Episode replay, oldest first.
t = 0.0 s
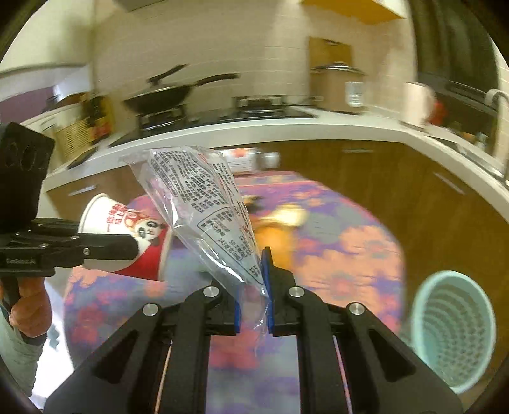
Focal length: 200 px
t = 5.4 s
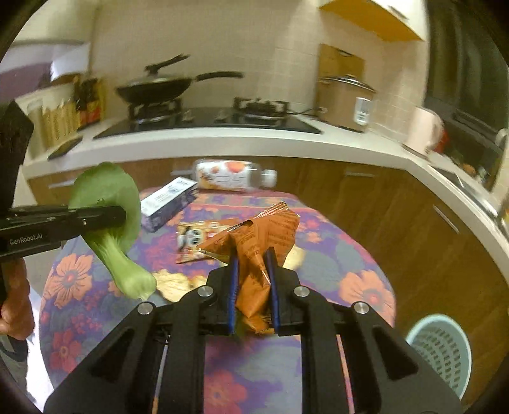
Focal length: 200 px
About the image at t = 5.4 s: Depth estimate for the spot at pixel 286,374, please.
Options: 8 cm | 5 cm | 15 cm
15 cm
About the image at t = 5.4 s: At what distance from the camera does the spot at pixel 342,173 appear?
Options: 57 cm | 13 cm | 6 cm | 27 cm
57 cm
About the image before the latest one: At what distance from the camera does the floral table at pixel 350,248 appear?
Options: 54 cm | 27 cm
27 cm
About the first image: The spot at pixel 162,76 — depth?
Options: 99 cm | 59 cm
59 cm
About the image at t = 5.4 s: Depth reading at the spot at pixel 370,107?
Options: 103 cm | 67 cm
67 cm
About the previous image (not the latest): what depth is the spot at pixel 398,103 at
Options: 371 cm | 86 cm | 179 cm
86 cm
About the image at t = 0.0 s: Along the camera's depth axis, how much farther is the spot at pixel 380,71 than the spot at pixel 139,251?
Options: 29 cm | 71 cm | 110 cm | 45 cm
71 cm
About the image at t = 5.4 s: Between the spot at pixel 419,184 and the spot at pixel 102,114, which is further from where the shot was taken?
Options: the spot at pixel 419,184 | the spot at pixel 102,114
the spot at pixel 102,114
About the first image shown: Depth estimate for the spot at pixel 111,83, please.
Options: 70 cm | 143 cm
70 cm
